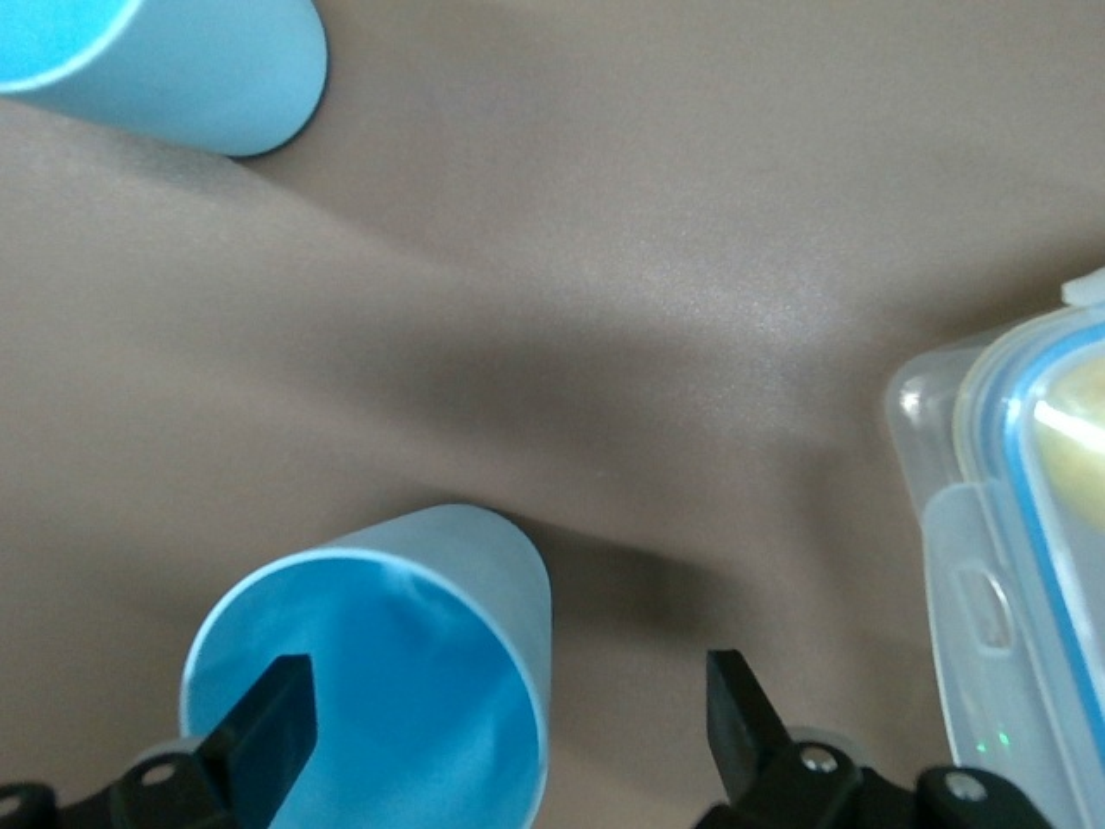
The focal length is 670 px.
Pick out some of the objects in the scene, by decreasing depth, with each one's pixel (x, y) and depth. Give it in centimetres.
light blue cup: [427, 634]; 21.7 cm
clear plastic food container: [998, 437]; 17.3 cm
light blue cup: [220, 76]; 16.6 cm

